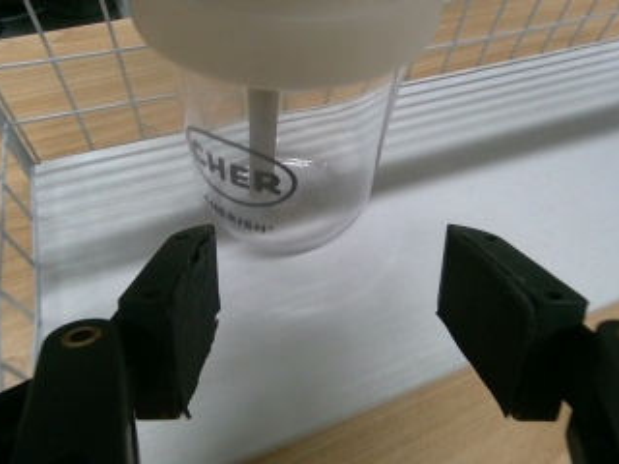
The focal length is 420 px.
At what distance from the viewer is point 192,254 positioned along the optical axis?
3.33 inches

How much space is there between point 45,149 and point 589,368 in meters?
0.245

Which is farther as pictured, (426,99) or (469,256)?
(426,99)

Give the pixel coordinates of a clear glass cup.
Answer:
(285,165)

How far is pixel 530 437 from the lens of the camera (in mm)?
154

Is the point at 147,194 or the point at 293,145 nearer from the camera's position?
the point at 293,145

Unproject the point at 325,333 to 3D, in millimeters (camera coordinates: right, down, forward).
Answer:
(6, 37, 153)

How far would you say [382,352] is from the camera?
15.1 cm

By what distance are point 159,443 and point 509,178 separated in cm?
18.7

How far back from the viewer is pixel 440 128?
0.223 m

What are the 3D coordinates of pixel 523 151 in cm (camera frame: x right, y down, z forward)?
(10.9, -4.1, 21.9)

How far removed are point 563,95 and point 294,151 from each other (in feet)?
0.680

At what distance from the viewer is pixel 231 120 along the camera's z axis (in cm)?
11.3

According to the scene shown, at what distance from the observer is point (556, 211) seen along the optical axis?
7.75 inches

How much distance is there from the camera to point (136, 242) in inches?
6.64

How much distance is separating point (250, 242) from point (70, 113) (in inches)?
4.23

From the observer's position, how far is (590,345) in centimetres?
6.7

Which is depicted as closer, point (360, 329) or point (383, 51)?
point (383, 51)
